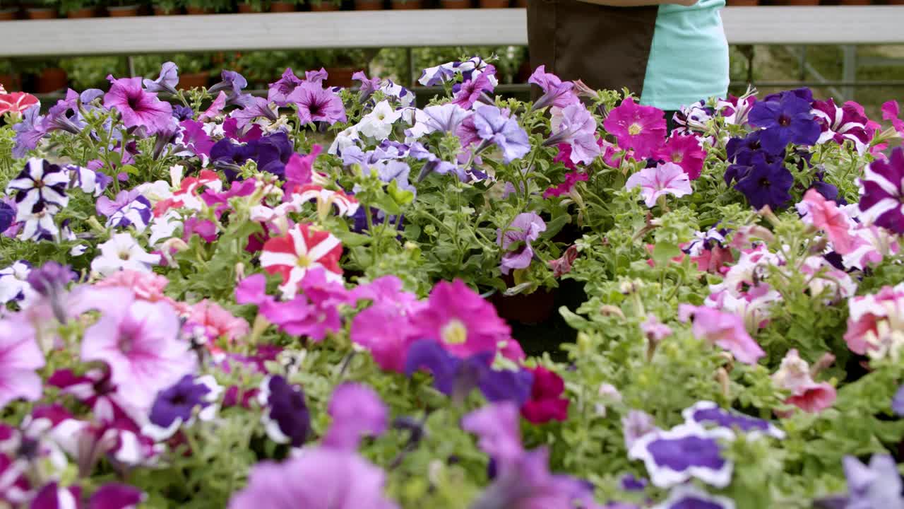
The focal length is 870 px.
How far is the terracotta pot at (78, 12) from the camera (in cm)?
388.9
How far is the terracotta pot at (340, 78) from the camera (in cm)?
460.5
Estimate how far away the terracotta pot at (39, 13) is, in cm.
399.8
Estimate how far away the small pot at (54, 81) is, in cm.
489.5
